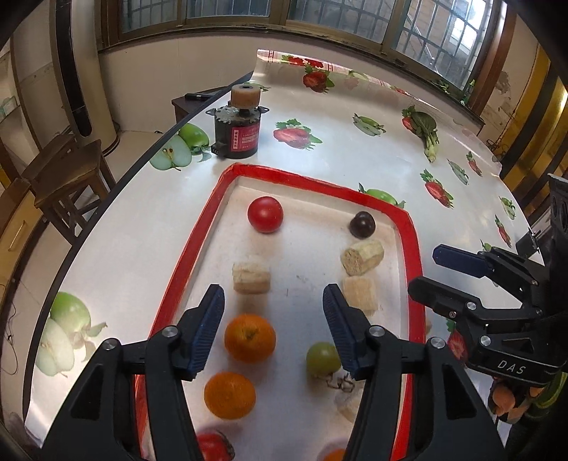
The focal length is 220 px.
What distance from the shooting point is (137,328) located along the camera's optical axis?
0.460 ft

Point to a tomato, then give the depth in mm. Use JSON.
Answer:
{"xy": [265, 214], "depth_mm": 188}

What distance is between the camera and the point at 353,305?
15.6 cm

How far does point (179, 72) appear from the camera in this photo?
3.472 ft

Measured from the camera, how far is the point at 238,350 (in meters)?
0.125

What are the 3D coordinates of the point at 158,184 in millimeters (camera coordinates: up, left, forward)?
(53, 126, 214)

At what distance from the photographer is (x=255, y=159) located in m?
0.272

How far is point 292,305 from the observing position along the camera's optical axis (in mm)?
171

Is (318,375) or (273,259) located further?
(273,259)

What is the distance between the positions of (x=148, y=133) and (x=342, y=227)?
192.0cm

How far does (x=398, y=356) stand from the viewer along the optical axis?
59 millimetres

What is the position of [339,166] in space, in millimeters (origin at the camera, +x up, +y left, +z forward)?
(92, -93, 285)

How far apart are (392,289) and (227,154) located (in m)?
0.245

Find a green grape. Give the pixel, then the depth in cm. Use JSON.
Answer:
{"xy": [322, 358], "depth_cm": 13.0}

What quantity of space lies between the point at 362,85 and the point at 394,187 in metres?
0.317

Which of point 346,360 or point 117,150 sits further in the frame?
point 117,150

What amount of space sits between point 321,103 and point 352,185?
0.261 meters

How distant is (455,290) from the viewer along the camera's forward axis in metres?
0.097

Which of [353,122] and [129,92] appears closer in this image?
[353,122]
